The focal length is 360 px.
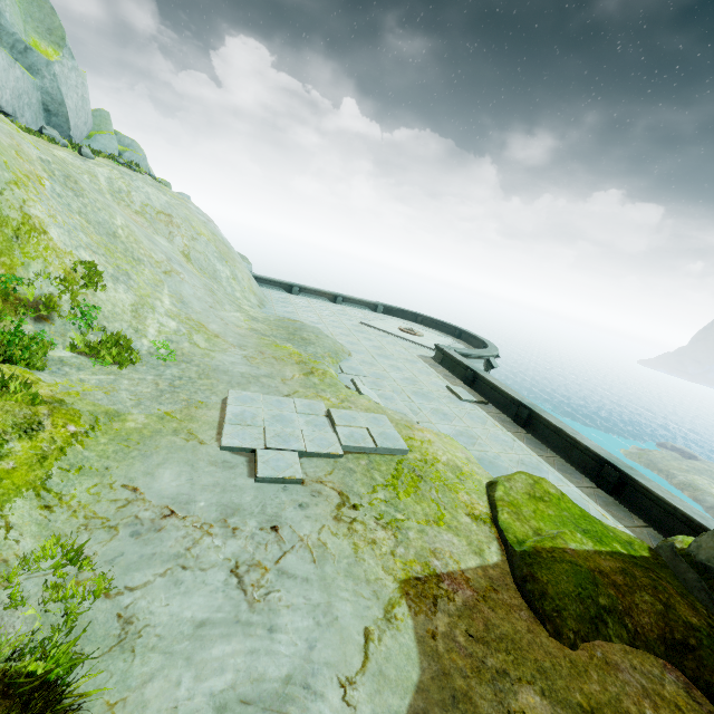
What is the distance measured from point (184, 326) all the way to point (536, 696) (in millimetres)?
11428

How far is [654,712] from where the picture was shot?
4.14 meters

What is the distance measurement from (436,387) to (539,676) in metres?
11.7

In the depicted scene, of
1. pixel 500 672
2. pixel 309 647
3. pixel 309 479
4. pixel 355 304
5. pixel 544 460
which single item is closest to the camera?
pixel 309 647

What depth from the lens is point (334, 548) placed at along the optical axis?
5176 millimetres

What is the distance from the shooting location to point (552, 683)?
4.14 metres

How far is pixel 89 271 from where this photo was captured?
31.2ft

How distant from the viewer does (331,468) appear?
276 inches

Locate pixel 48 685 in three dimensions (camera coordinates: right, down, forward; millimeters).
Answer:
(-2469, 2630, 2857)

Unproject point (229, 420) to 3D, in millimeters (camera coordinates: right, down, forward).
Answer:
(-2644, 1305, 7391)

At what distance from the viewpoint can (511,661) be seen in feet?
14.0

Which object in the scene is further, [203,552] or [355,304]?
[355,304]

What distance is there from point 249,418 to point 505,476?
228 inches

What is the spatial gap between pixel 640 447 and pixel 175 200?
5906 centimetres

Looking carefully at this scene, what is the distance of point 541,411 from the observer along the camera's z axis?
1333 centimetres

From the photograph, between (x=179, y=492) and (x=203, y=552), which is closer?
(x=203, y=552)

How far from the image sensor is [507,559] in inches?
231

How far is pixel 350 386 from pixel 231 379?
14.7 feet

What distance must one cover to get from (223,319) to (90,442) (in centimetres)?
861

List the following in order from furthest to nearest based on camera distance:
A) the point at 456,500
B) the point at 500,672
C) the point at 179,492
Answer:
the point at 456,500, the point at 179,492, the point at 500,672

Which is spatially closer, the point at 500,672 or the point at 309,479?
the point at 500,672

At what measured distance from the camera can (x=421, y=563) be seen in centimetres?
531

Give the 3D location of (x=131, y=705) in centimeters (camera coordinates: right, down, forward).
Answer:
(-191, 294, 302)
